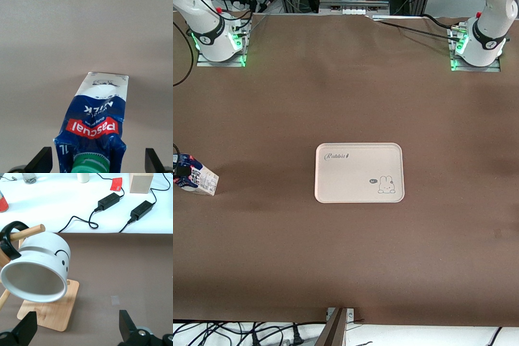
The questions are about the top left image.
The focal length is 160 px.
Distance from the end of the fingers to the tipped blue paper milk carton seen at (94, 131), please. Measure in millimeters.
29
